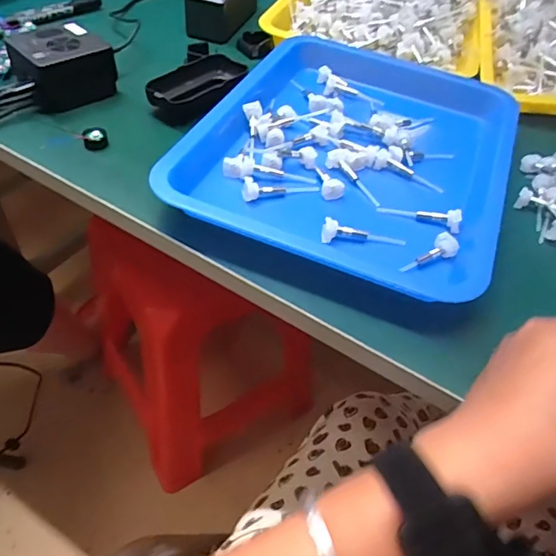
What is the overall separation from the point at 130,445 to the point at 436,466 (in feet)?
2.945

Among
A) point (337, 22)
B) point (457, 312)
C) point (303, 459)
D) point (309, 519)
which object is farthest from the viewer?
point (337, 22)

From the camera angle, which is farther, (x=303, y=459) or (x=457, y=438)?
(x=303, y=459)

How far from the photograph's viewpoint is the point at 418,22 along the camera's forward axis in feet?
1.948

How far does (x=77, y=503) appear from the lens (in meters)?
0.955

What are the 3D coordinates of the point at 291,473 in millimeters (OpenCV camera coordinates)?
(14, 207, 525)

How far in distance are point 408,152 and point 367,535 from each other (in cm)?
36.2

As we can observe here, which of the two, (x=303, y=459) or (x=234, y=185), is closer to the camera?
(x=234, y=185)

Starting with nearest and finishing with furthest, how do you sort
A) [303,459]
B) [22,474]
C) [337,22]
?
[303,459] → [337,22] → [22,474]

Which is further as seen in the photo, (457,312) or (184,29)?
(184,29)

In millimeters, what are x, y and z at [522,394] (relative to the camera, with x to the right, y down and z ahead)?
(110, 52, 223)

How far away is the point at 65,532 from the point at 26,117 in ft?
2.660

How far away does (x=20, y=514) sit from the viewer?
2.994ft

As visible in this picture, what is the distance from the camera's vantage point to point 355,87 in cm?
55.4

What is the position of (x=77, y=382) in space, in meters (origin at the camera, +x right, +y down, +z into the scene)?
(-0.440, 0.230, 1.090)

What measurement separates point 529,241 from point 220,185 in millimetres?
270

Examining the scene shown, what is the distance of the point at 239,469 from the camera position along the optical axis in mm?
980

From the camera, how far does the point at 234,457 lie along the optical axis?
98.8 centimetres

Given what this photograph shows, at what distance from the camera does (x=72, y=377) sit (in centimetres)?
107.5

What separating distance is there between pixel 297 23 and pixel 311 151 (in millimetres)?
275

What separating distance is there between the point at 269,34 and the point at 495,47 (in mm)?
270

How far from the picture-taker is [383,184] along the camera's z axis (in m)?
0.464

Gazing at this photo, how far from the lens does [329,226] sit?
1.270 ft
